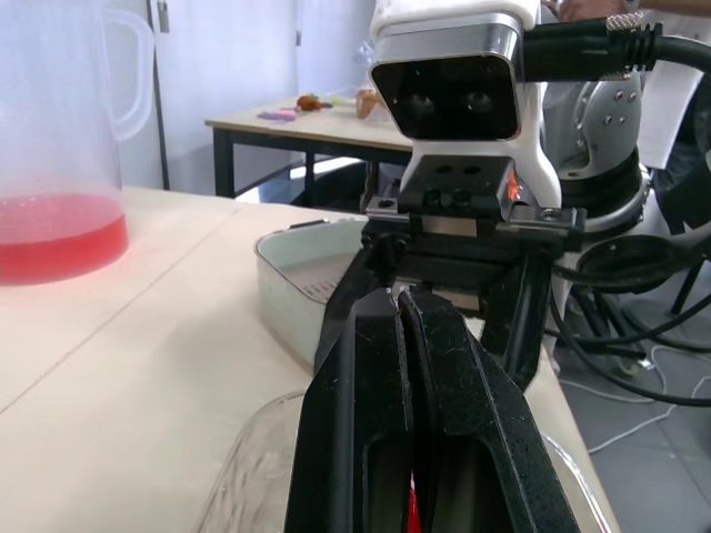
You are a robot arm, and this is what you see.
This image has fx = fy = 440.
Tell which is farther away: the white basin at column 283, row 303 or the surface at column 60, row 249.
=> The farther one is the surface at column 60, row 249.
is the surface at column 119, row 333 further away than 20 centimeters from cam
Answer yes or no.
=> yes
What's the camera's distance to the surface at column 440, row 99?
=> Maybe 13.3 centimeters.
Tell me the distance from the viewpoint to the surface at column 440, row 425.
=> I'd estimate 5.7 centimeters.
Give me the range from the camera to the surface at column 316, row 404.
=> The surface at column 316, row 404 sits about 6.4 centimeters away.
